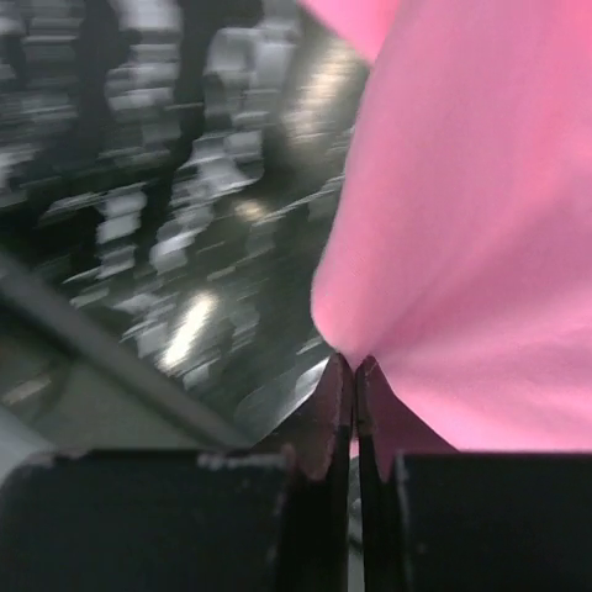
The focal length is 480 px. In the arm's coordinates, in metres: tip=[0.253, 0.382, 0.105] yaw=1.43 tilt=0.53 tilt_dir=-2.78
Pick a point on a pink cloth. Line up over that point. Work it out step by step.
Pink cloth: pixel (554, 185)
Where the gripper would land: (411, 263)
Error right in the image ≈ 0.059 m
Error up in the image ≈ 0.043 m
Image right, in the arm's axes = (cos(yaw), sin(yaw)) = (cos(1.43), sin(1.43)) = (0.140, 0.990)
Image up, in the arm's axes = (-sin(yaw), cos(yaw)) = (-0.990, 0.140)
Move = error right · image right + error up · image up = 0.059 · (0.140, 0.990) + 0.043 · (-0.990, 0.140) = (-0.034, 0.064) m
Goal = tip + move = (0.253, 0.382) + (-0.034, 0.064) = (0.219, 0.446) m
Length of the move = √((-0.034)² + 0.064²) = 0.072 m
Lined up to begin with (within 0.02 m)? 0.072 ≥ 0.02, so no
